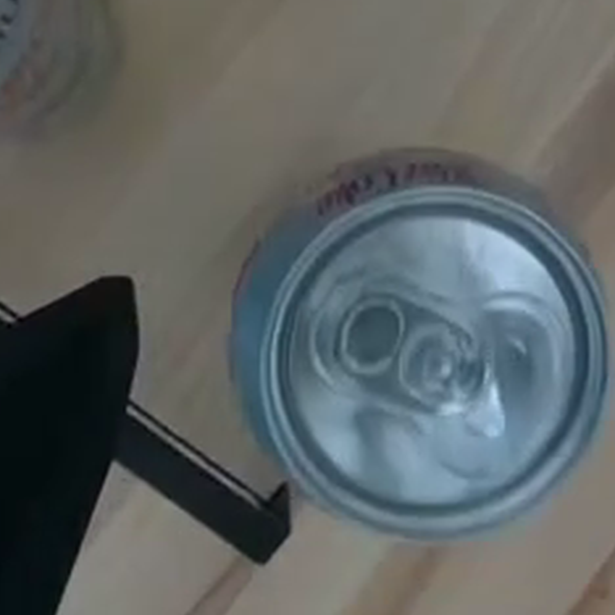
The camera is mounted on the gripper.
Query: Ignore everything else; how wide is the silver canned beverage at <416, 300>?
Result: 5.6 centimeters, roughly.
